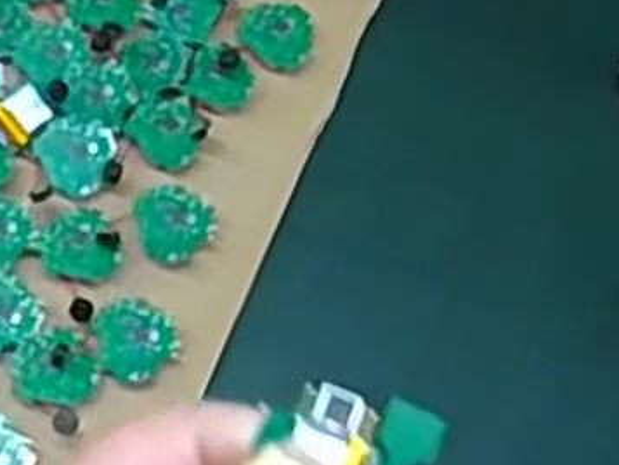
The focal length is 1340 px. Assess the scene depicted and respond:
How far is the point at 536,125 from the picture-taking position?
1.448ft

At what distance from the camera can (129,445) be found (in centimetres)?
26.2

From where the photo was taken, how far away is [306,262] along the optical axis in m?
0.412

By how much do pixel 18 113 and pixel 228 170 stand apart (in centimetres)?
6.8

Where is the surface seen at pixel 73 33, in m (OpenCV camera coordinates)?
(-0.076, -0.064, 0.429)

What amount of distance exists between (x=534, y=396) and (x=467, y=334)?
0.027m

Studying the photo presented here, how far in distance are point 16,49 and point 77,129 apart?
36mm

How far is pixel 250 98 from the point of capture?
1.413ft

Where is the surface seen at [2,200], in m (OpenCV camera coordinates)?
(-0.093, -0.010, 0.399)

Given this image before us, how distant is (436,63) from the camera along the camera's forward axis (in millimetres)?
448

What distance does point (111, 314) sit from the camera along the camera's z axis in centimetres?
38.8

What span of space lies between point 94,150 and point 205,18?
2.41 inches

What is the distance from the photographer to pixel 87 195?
0.406 m

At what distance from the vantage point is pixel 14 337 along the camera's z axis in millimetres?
382

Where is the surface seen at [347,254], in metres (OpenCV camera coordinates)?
(0.011, 0.007, 0.415)

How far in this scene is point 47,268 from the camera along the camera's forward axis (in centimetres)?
39.3
